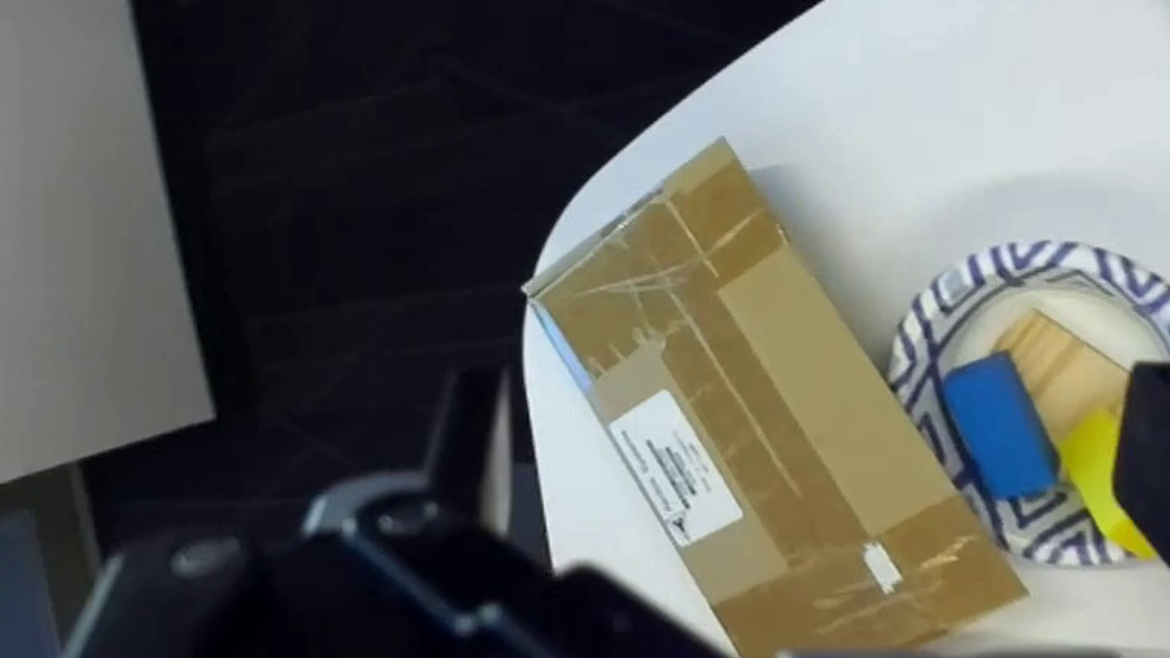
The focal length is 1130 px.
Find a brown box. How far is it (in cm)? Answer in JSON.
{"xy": [840, 553], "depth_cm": 54.1}
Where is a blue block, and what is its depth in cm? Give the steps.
Pixel: (1011, 453)
Edge pixels: (968, 365), (1030, 493)
Span in the image = sqrt((1030 - 968)**2 + (493 - 365)**2) = 142 px
Real span ~ 6.6 cm
Depth = focal length * real span / span in the image = 1130 * 6.6 / 142 = 52.5 cm
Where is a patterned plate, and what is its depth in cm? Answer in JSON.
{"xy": [1045, 530], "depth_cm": 54.1}
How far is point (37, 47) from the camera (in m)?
1.67
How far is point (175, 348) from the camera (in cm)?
182.7
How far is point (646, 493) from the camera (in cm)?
61.0
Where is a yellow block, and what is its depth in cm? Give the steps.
Pixel: (1087, 448)
Edge pixels: (1084, 417), (1117, 544)
Span in the image = sqrt((1117 - 1084)**2 + (544 - 417)**2) = 131 px
Real span ~ 5.9 cm
Depth = focal length * real span / span in the image = 1130 * 5.9 / 131 = 50.9 cm
